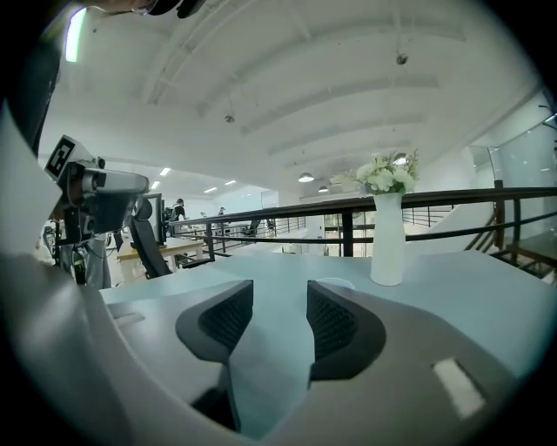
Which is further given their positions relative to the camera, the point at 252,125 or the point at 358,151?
the point at 358,151

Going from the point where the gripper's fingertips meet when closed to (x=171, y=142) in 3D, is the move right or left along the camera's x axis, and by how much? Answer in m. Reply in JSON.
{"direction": "left", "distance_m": 2.488}

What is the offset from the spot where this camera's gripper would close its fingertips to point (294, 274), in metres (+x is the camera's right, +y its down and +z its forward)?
(0.058, 0.149, 0.336)

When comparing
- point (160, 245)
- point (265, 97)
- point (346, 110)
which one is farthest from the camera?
point (346, 110)

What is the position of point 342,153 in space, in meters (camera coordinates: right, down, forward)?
(2.526, -2.595, 4.750)

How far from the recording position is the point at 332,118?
312.1 centimetres

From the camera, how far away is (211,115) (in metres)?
2.542

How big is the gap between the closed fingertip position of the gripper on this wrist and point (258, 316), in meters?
0.215

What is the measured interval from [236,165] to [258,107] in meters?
2.045

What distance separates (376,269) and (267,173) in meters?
5.731

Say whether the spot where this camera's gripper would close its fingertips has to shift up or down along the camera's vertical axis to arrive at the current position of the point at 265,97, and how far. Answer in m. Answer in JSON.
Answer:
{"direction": "up", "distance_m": 2.819}

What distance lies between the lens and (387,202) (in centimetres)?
27.8

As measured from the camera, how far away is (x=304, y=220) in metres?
7.607

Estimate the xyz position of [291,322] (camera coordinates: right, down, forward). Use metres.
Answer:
(0.023, 0.208, 0.219)

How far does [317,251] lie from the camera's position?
747.3cm

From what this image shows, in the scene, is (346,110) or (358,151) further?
(358,151)

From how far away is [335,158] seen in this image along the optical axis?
4.966m

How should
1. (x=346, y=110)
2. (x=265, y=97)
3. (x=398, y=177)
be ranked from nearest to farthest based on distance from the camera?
(x=398, y=177) < (x=265, y=97) < (x=346, y=110)

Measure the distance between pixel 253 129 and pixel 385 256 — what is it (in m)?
4.410

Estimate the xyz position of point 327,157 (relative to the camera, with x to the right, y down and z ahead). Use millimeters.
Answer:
(1975, -2517, 5028)

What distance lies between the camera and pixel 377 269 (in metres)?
0.296

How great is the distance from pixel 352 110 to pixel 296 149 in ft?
7.903

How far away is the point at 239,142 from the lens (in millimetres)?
3913

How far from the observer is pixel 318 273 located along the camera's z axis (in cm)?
42.5

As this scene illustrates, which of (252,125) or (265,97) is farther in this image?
(252,125)

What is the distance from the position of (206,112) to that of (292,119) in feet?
7.550

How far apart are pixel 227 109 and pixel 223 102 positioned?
0.794 ft
